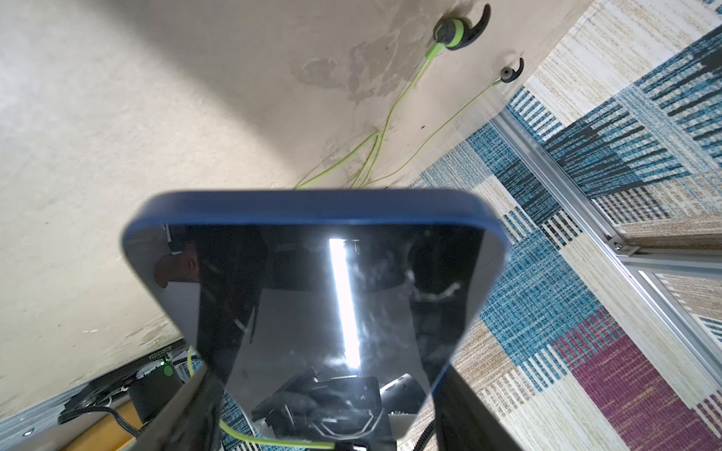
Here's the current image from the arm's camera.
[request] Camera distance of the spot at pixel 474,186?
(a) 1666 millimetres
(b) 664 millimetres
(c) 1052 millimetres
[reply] (b) 664 millimetres
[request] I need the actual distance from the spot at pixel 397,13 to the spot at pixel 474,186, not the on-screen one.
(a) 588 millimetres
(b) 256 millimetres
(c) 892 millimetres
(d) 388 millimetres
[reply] (a) 588 millimetres
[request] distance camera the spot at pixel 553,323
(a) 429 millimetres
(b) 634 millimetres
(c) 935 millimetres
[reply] (b) 634 millimetres
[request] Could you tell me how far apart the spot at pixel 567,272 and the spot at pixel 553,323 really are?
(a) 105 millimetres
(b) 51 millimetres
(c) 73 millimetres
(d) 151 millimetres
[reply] (a) 105 millimetres
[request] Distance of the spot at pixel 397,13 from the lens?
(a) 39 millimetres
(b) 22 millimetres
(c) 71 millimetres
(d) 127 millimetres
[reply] (d) 127 millimetres
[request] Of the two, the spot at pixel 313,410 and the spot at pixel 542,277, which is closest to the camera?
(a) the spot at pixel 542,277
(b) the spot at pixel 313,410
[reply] (b) the spot at pixel 313,410
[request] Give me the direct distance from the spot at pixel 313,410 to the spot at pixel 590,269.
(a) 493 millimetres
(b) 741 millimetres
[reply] (b) 741 millimetres
